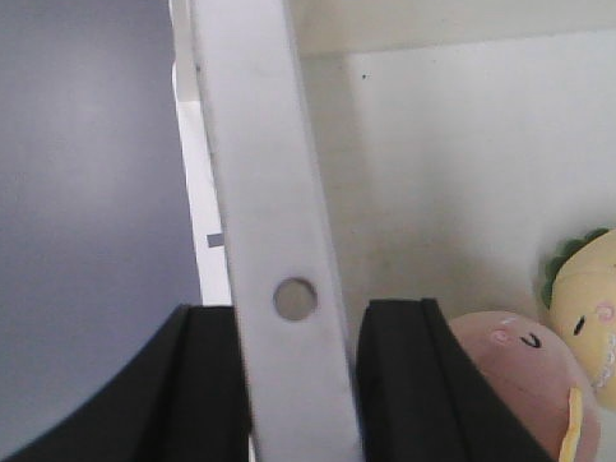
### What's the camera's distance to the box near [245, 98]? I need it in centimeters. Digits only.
9.5

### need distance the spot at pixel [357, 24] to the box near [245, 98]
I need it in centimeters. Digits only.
22.5

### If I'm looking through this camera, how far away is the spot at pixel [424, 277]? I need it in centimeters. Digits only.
32.6

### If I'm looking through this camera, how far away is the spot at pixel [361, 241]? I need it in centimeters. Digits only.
33.3

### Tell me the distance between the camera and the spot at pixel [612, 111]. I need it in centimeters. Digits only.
36.0

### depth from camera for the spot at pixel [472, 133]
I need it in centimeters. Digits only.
34.5

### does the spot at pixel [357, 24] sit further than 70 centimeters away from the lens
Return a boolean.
false

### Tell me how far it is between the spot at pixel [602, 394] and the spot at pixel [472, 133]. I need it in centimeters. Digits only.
14.4

